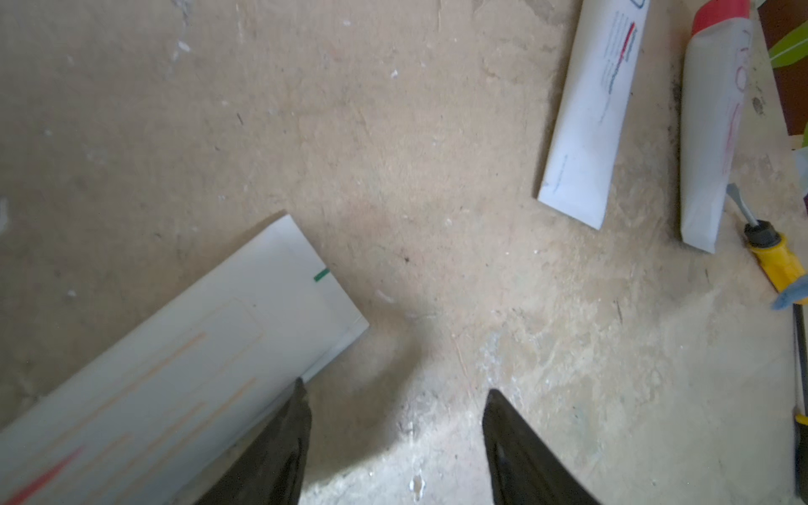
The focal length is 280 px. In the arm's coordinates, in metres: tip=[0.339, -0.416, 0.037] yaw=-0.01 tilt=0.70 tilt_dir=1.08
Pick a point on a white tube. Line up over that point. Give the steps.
White tube: at (174, 372)
Where the gripper would land: (383, 389)
Offset right in the picture ≈ -0.070 m
Offset up in the picture ≈ 0.013 m
Picture right, in the arm's axes = (cos(yaw), sin(yaw)) = (cos(-0.01), sin(-0.01)) = (1.000, -0.010)
Picture up, in the arm's axes = (-sin(yaw), cos(yaw)) = (0.010, 1.000)
Move = offset right × picture right + offset up × picture up = -0.070 × (1.000, -0.010) + 0.013 × (0.010, 1.000) = (-0.070, 0.014) m
Target = tip + move = (0.339, -0.416) + (-0.070, 0.014) = (0.269, -0.402) m
Distance to move = √((-0.070)² + 0.014²) = 0.071 m
Already lined up (within 0.02 m)? 0.071 ≥ 0.02, so no
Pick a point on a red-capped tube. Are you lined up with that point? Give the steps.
Red-capped tube: at (713, 130)
Where the gripper would land: (383, 389)
Offset right in the picture ≈ 0.219 m
Offset up in the picture ≈ 0.133 m
Picture right, in the arm's axes = (cos(yaw), sin(yaw)) = (cos(-0.01), sin(-0.01)) = (1.000, -0.010)
Picture up, in the arm's axes = (-sin(yaw), cos(yaw)) = (0.010, 1.000)
Move = offset right × picture right + offset up × picture up = 0.219 × (1.000, -0.010) + 0.133 × (0.010, 1.000) = (0.220, 0.131) m
Target = tip + move = (0.339, -0.416) + (0.220, 0.131) = (0.559, -0.285) m
Distance to move = √(0.220² + 0.131²) = 0.256 m
Lined up (within 0.02 m)? 0.256 ≥ 0.02, so no
